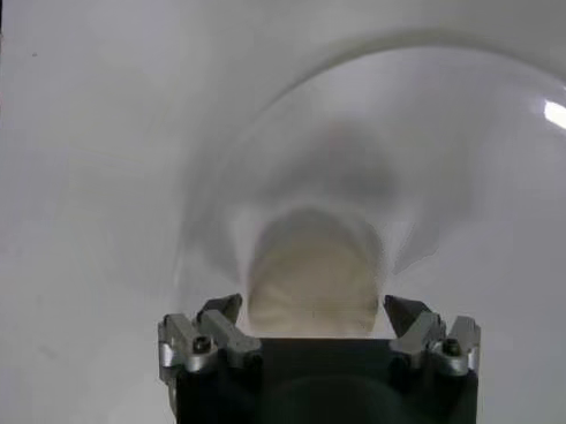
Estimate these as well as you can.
Q: So how far away from us is pixel column 380, row 66 in this picture? Tell me briefly.
A: Looks like 22.2 cm.
Q: Is the separation between pixel column 436, row 195 and the camera under 50 cm?
A: yes
Q: I want the one farther from the camera, pixel column 560, row 84 or pixel column 96, row 105. Tell me briefly.
A: Pixel column 96, row 105 sits farther back.
Q: Depth to pixel column 382, row 195, please. Tell me briefly.
A: Approximately 24.1 cm.
Q: Estimate how far pixel column 380, row 66 lies from pixel column 382, row 195 in the physical scene. Tell me briefly.
A: About 7.8 cm apart.
Q: How long would a straight line from pixel column 436, row 195 to pixel column 96, row 105 be? Tell me briefly.
A: Roughly 22.9 cm in a straight line.
